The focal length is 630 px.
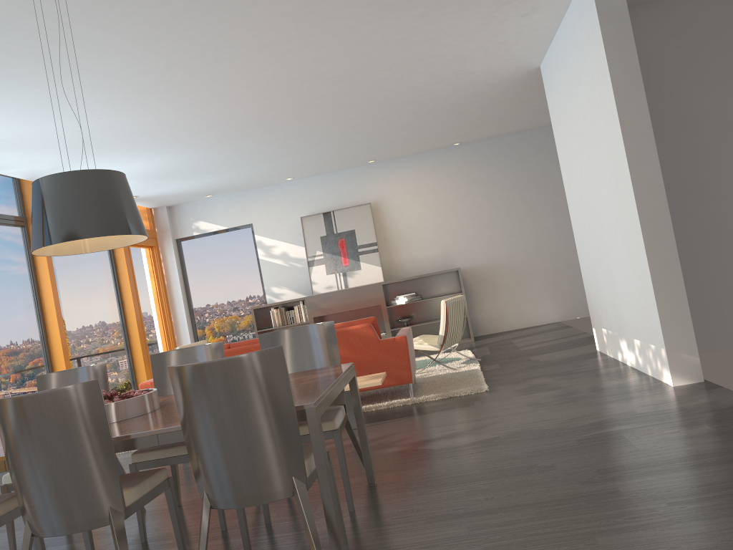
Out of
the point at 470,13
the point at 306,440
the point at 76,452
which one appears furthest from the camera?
the point at 470,13

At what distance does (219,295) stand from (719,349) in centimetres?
785

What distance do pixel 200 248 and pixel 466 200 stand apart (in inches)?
183

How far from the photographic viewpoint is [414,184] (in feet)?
34.7

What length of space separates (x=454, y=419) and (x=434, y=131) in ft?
17.3

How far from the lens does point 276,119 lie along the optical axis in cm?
705

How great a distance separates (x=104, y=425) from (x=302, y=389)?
2.86 feet

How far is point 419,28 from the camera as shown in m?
5.25

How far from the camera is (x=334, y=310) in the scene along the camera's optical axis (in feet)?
32.9

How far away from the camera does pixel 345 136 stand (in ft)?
27.6

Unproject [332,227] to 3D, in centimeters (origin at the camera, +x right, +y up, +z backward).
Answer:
(-56, 70, -1054)

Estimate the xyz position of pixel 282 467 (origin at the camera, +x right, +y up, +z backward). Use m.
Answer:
(-0.32, -0.76, -2.43)

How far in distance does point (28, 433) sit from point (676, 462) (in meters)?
2.92

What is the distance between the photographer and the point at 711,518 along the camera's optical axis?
2.45 metres

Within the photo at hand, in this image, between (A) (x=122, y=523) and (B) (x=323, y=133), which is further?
(B) (x=323, y=133)

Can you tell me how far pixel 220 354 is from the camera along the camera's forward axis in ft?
12.8

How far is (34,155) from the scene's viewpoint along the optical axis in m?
6.69

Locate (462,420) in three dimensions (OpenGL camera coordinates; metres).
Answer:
(0.73, -1.14, -4.82)

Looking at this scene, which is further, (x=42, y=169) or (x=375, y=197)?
(x=375, y=197)

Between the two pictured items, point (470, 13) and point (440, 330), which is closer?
point (470, 13)

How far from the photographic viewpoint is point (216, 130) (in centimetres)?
705

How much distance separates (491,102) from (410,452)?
208 inches

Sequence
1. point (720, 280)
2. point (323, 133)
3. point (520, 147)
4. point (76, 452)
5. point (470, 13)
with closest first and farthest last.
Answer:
point (76, 452) < point (470, 13) < point (720, 280) < point (323, 133) < point (520, 147)
